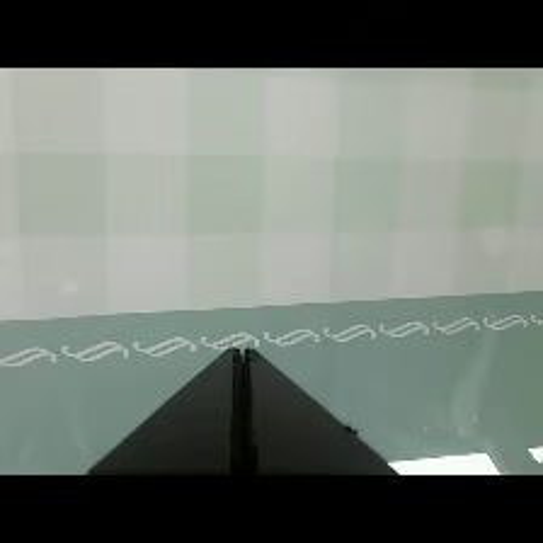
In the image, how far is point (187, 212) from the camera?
0.29 metres

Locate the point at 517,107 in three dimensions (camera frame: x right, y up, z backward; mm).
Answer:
(148, 97, -326)

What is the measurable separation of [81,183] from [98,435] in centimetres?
12.8

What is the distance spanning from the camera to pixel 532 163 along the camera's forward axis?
33.6 cm

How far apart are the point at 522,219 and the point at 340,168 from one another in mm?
121

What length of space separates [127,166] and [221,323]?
93 millimetres

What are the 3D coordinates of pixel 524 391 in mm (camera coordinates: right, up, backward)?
(172, -70, -369)

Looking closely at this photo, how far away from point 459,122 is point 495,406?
0.18 metres

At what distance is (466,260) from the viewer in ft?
1.11

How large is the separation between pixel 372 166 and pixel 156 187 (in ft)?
0.38

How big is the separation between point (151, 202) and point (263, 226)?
58mm

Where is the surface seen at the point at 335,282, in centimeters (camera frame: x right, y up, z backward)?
(4.5, -0.1, -31.8)

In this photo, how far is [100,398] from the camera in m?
0.29

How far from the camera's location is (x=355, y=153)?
1.002ft

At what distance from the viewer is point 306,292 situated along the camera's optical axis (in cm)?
31.4

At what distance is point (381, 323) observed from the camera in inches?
13.04

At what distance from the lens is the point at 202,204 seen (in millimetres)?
289

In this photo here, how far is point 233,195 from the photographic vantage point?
293 mm
